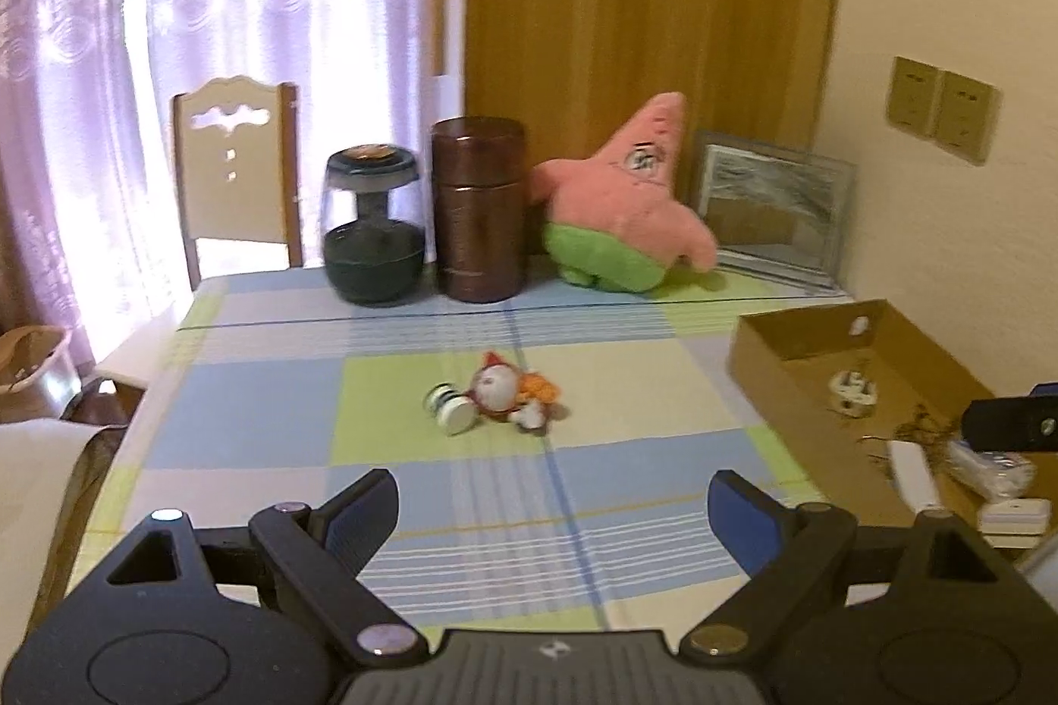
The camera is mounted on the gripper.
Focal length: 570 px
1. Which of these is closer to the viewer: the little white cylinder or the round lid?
the little white cylinder
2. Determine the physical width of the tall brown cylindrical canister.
104 mm
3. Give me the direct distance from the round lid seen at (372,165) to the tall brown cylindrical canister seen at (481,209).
124 mm
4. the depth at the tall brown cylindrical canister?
585 mm
